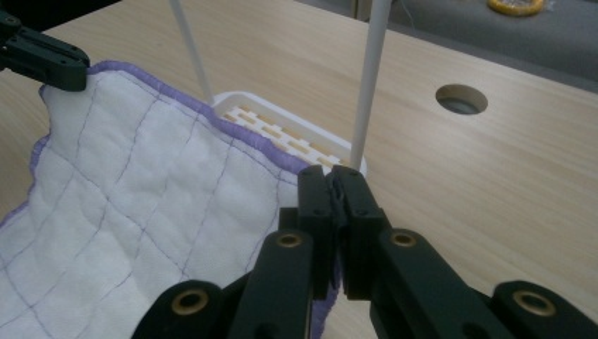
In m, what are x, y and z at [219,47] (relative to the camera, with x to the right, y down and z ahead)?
(-0.104, -0.160, 0.401)

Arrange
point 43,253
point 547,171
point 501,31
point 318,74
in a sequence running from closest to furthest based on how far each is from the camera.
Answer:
point 43,253 → point 547,171 → point 318,74 → point 501,31

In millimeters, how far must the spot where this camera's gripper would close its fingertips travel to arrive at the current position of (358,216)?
38

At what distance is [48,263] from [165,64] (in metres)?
0.26

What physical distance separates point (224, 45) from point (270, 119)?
7.04 inches

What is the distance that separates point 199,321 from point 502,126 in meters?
0.32

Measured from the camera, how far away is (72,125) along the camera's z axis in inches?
8.51

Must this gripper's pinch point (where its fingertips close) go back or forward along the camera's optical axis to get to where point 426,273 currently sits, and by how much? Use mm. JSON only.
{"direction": "back", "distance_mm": 55}

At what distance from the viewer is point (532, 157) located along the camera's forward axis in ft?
0.86

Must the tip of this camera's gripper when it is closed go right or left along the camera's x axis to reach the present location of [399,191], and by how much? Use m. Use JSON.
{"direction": "right", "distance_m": 0.072}

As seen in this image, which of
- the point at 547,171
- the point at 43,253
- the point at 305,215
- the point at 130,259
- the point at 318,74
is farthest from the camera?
the point at 318,74

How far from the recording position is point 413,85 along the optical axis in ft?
1.09

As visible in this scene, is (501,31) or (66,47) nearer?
(66,47)

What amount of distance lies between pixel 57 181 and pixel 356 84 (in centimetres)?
28.7

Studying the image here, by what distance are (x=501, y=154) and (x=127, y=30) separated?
0.50m

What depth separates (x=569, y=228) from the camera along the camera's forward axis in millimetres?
218

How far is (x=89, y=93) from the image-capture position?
0.21m

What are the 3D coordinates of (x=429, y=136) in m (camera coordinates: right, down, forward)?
(0.121, -0.031, 0.282)

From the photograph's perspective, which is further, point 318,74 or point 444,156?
point 318,74

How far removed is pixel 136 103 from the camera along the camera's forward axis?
20.2cm

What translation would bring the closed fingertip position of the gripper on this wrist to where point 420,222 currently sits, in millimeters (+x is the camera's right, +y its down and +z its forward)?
(82, 33, 114)

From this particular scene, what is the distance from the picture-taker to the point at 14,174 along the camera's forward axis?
0.27 meters

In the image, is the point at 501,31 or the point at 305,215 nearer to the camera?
the point at 305,215

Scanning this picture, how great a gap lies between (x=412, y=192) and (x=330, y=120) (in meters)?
0.11

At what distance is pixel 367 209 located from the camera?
0.256 ft

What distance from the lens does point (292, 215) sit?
8.7cm

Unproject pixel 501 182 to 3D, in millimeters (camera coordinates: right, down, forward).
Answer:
(164, 11, 246)
